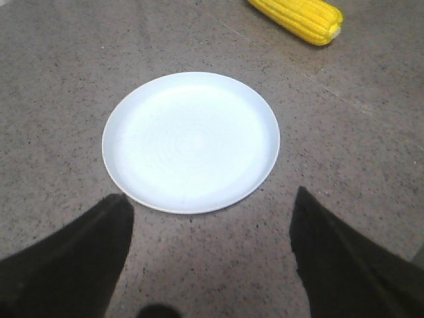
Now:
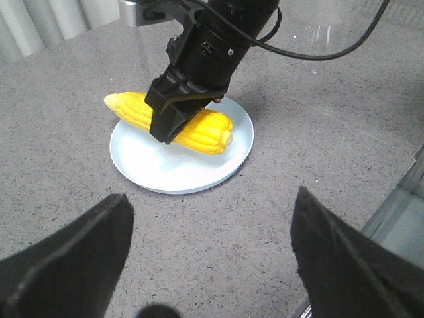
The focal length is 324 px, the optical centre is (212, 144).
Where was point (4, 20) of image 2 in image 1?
out of view
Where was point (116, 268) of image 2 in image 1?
on the gripper
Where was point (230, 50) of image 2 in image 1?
moved
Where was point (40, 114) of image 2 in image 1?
[16, 90]
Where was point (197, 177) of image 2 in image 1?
[209, 192]
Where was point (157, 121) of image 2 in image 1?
moved
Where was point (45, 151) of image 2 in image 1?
[22, 142]
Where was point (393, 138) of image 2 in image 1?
out of view
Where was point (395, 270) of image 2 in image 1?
on the gripper
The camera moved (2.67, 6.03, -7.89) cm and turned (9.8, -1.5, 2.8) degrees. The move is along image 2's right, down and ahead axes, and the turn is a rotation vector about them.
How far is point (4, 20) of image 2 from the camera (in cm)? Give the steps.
In image 1: out of view, so can't triangulate
Depth ≈ 59.0 cm
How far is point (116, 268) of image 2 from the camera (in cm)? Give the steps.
In image 1: it moves with the camera, so can't triangulate
Depth ≈ 9.8 cm
